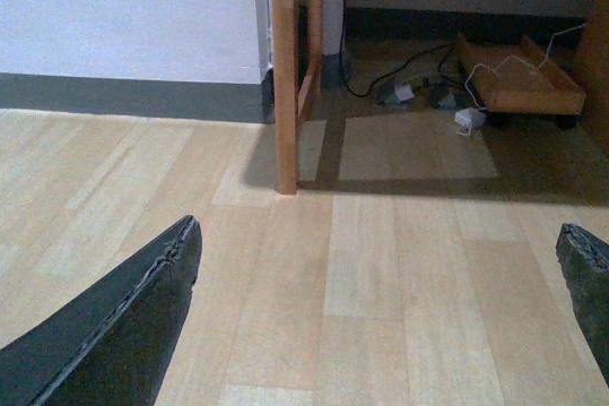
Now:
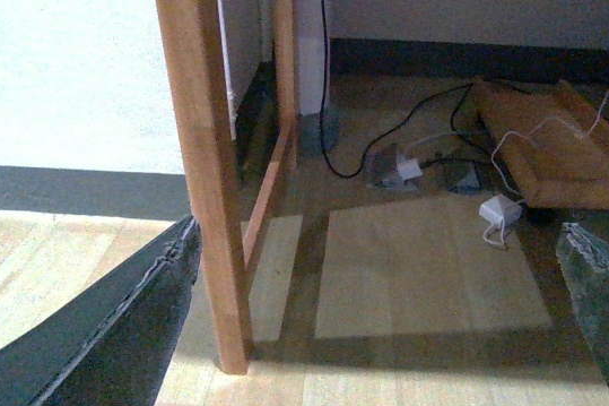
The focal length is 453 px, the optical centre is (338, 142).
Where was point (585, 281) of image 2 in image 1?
on the gripper
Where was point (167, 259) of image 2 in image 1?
on the gripper
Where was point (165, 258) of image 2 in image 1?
on the gripper
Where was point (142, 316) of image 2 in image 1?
on the gripper
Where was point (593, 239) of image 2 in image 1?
on the gripper
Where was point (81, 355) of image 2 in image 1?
on the gripper
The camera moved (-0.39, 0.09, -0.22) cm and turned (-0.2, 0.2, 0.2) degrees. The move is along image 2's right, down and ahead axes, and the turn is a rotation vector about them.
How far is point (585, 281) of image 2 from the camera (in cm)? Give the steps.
Match in image 1: it moves with the camera, so can't triangulate
Estimated depth ≈ 9.1 cm
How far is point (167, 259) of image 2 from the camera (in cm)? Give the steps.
Match in image 1: it moves with the camera, so can't triangulate
Estimated depth ≈ 8.4 cm
